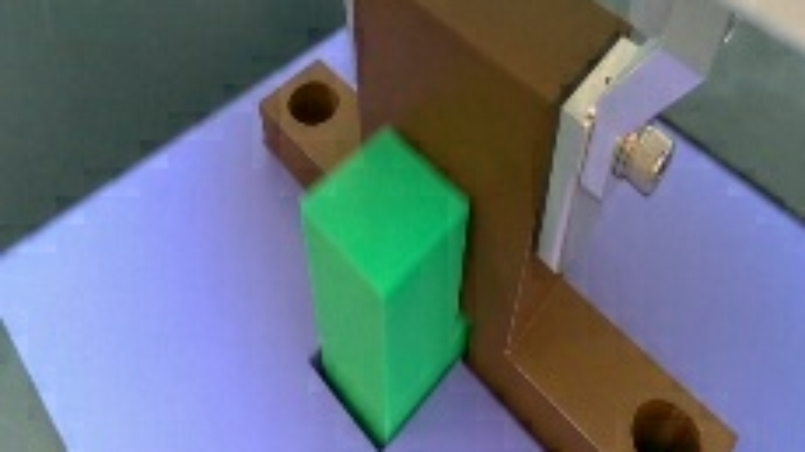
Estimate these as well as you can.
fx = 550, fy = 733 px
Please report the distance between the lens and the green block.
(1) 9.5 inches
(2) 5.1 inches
2
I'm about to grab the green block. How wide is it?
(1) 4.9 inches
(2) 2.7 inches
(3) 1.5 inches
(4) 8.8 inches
3
